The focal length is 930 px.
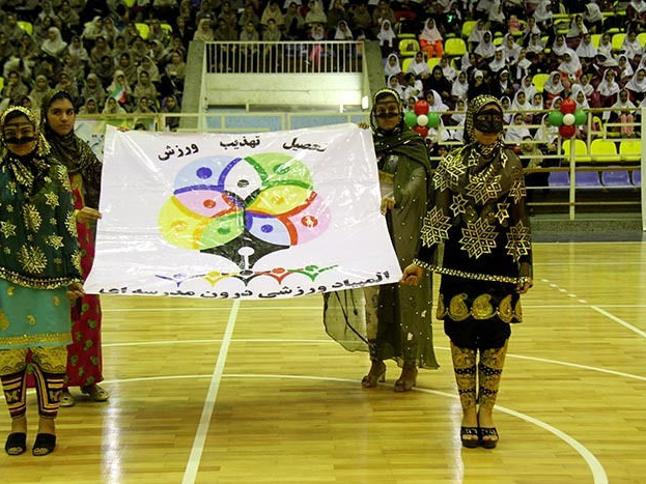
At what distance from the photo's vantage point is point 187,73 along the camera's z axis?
15826 millimetres

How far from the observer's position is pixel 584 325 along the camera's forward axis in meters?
6.92

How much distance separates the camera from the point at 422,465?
3.92 metres

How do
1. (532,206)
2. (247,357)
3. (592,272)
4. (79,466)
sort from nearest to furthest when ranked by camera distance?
1. (79,466)
2. (247,357)
3. (592,272)
4. (532,206)

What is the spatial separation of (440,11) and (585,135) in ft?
16.6

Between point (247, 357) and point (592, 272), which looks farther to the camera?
point (592, 272)

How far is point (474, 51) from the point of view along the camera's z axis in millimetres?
17028

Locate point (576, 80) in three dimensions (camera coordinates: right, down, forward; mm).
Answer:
(4192, -2680, 15456)

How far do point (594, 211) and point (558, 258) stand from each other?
3886 millimetres

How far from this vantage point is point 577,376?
542 centimetres

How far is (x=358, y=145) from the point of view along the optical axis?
5226 millimetres

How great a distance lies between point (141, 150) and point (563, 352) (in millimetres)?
2987

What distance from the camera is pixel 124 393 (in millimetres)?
5132

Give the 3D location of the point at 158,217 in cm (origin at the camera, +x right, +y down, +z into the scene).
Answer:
(-88, -13, 492)

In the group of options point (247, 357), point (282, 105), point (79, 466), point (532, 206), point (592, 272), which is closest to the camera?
point (79, 466)

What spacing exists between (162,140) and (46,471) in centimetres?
207

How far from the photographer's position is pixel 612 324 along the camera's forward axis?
6.93 metres

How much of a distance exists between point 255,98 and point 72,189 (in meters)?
12.2

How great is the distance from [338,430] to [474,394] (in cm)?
67

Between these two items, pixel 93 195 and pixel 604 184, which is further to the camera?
pixel 604 184

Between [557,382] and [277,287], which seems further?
[557,382]

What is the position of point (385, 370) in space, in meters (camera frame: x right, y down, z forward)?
(0.35, 0.73, 5.30)

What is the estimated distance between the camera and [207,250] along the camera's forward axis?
189 inches
